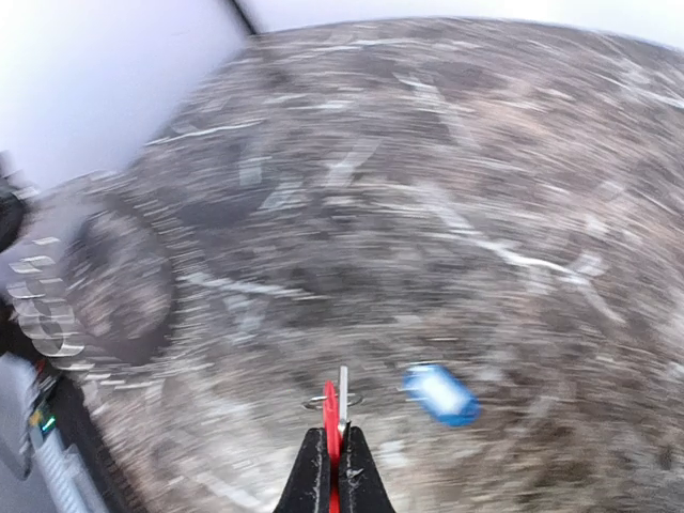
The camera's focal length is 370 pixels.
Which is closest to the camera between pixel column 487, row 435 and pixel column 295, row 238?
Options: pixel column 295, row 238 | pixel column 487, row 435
pixel column 487, row 435
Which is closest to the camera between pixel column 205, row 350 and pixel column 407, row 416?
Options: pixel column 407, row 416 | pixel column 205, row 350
pixel column 407, row 416
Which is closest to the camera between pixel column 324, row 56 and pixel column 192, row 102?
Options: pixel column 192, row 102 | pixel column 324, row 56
pixel column 324, row 56
